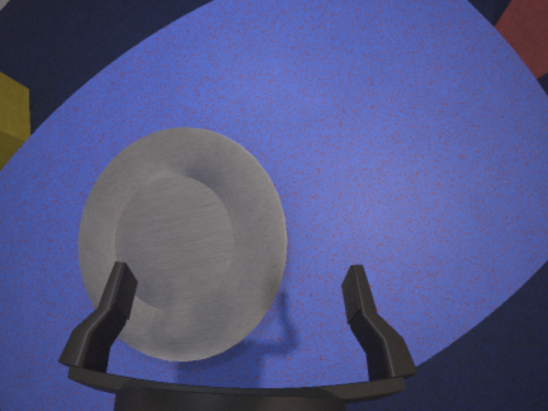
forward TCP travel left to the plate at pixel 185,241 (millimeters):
115
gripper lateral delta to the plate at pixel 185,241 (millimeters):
left 69
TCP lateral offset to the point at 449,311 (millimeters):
right 214
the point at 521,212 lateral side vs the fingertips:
right
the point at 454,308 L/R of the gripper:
right
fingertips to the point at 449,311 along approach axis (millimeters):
26
